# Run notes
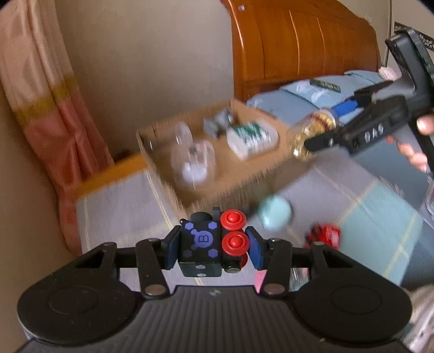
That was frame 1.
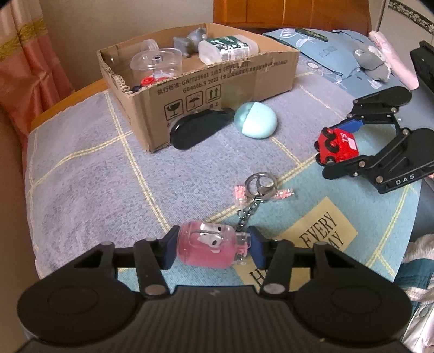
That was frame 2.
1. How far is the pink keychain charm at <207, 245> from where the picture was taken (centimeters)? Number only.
13.3
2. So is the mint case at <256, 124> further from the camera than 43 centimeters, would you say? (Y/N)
N
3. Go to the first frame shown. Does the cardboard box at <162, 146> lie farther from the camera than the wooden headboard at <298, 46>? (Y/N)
N
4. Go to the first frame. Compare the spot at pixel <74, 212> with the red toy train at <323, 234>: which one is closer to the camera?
red toy train at <323, 234>
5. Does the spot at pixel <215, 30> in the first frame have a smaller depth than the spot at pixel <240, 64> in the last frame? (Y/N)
N
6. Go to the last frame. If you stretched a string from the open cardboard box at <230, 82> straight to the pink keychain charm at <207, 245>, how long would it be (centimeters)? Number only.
17.3
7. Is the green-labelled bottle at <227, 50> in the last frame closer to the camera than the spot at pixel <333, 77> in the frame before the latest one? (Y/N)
Y
